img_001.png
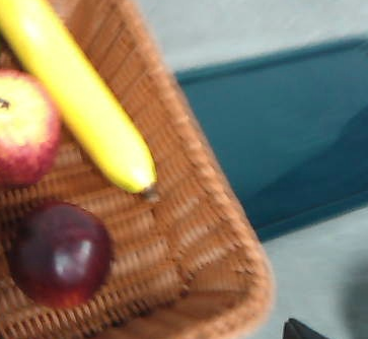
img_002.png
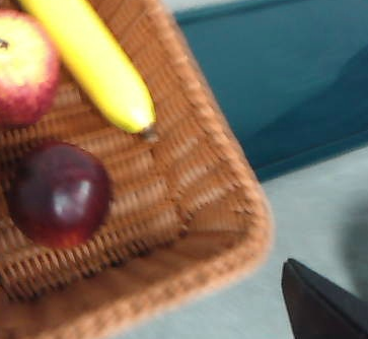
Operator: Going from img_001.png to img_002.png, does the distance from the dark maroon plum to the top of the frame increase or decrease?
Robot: decrease
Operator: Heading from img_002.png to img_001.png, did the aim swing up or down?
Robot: up
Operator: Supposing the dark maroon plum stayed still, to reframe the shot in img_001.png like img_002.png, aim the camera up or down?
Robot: down
